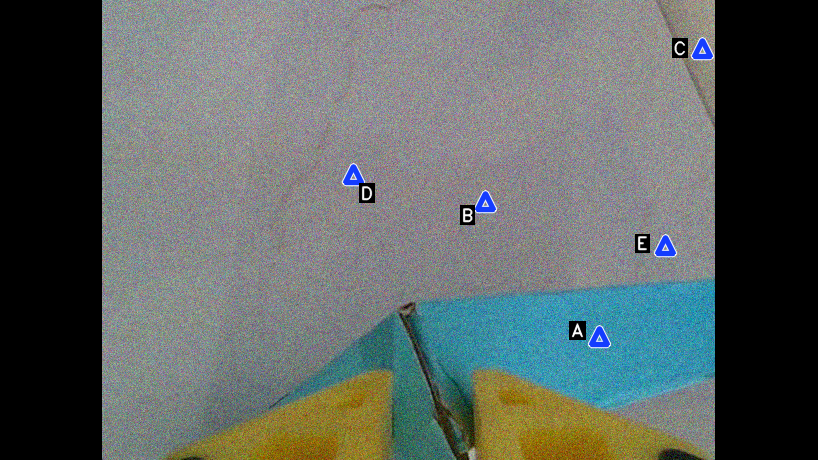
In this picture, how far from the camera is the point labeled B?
~31.0 cm
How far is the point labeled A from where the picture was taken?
~12.7 cm
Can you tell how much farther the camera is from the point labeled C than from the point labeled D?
~36.3 cm
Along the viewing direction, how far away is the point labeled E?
~42.8 cm
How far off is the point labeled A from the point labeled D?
~15.7 cm
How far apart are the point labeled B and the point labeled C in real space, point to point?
~48.0 cm
